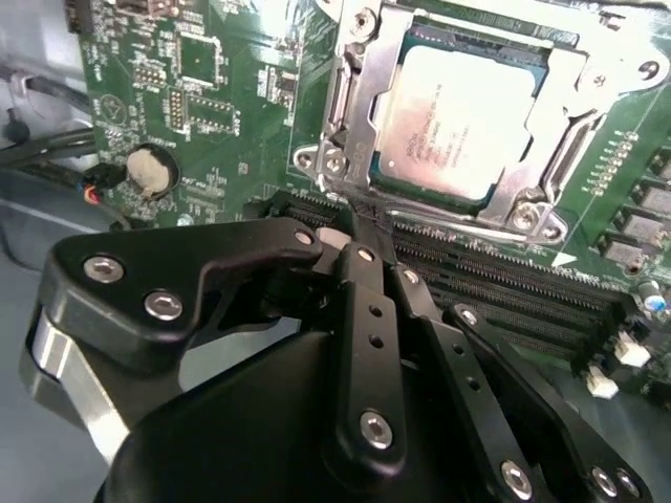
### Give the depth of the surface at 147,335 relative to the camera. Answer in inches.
Roughly 2.5 in.

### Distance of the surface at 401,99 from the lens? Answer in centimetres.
Depth: 13.0 cm.

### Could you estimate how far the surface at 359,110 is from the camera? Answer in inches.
About 5.4 in from the camera.

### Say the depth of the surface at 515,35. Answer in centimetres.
Close to 11.6 cm.

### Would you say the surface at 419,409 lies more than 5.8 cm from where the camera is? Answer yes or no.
yes

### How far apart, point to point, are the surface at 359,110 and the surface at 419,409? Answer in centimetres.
The distance is about 9.5 cm.

